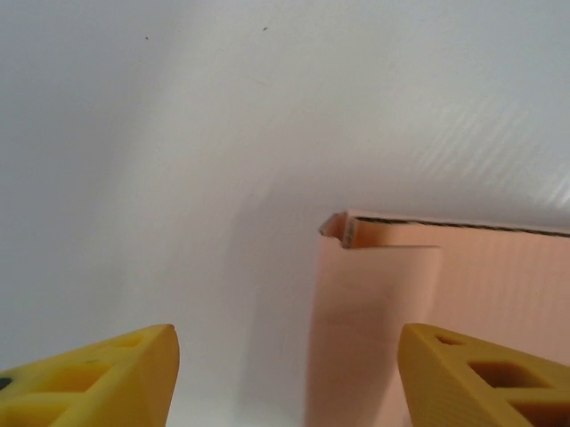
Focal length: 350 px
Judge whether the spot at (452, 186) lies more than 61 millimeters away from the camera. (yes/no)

yes

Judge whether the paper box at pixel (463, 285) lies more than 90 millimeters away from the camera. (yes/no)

yes

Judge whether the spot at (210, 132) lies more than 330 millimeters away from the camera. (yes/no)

no

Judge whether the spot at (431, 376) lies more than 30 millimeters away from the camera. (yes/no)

yes

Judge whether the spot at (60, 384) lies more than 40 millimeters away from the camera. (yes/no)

yes

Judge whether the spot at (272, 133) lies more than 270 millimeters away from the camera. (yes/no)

no

